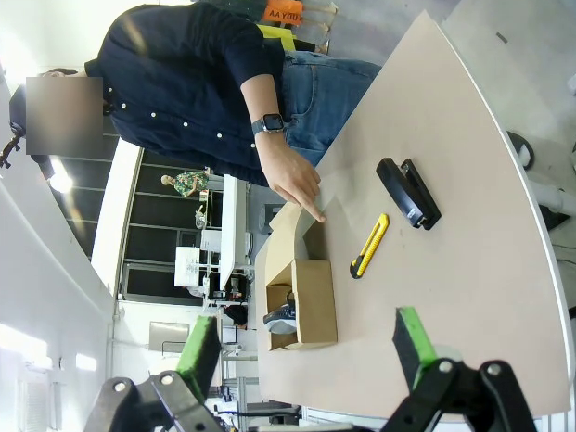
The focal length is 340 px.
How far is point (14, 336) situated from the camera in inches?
75.16

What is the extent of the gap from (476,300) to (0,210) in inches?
108.65

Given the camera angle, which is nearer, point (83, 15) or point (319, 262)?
point (319, 262)

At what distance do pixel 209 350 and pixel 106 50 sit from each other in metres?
0.88

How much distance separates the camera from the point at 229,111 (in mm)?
806

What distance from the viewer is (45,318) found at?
8.514 feet

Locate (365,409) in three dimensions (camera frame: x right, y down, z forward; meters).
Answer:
(0.140, 0.348, 0.520)

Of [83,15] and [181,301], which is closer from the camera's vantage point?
[83,15]

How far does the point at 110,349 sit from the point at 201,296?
6.722ft

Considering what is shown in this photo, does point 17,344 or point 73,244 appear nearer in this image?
point 17,344

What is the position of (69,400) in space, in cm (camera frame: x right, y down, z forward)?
(-257.2, 213.7, 286.9)

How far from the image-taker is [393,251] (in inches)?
20.36

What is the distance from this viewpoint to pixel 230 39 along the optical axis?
68.2cm

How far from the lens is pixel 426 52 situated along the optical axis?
0.46 meters

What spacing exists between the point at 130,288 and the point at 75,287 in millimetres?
2451

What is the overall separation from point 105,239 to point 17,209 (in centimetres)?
418.3

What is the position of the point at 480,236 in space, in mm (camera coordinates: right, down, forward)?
(228, 24, 350)

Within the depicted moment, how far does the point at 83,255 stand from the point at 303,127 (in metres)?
4.14

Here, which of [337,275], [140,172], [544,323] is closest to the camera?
[544,323]

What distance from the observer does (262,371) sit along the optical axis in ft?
3.89

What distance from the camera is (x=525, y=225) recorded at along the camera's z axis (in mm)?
289

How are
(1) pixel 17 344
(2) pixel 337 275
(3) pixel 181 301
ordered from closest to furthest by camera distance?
(2) pixel 337 275
(1) pixel 17 344
(3) pixel 181 301

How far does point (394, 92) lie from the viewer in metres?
0.54
